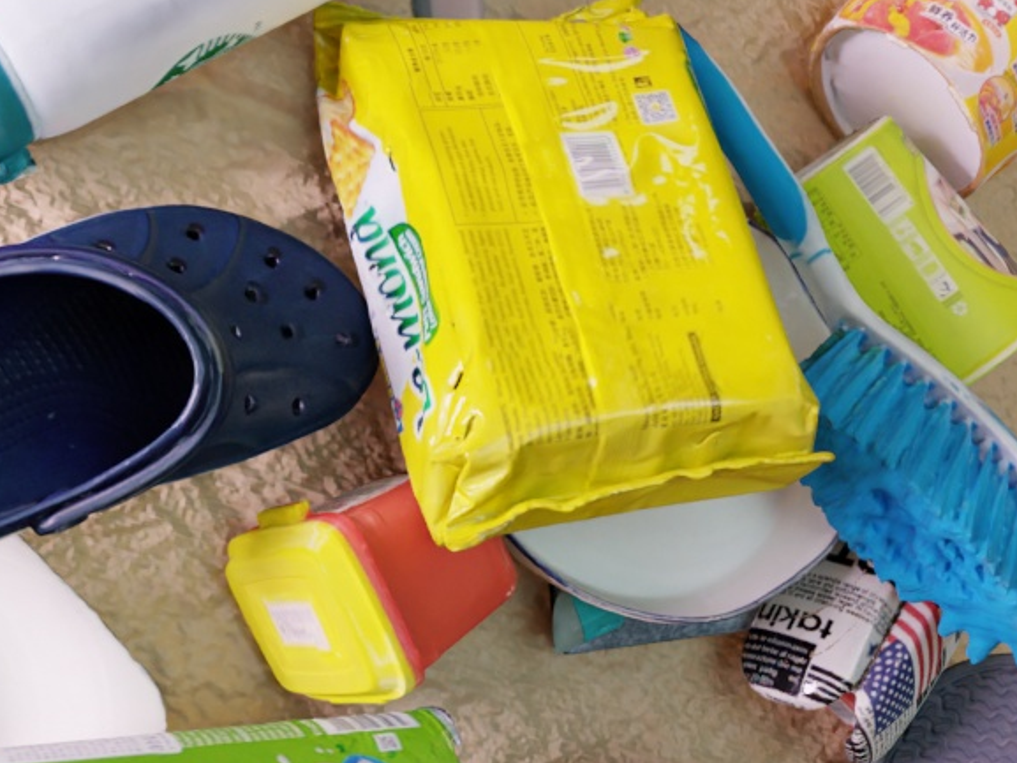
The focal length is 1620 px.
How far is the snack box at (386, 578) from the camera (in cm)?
62.5
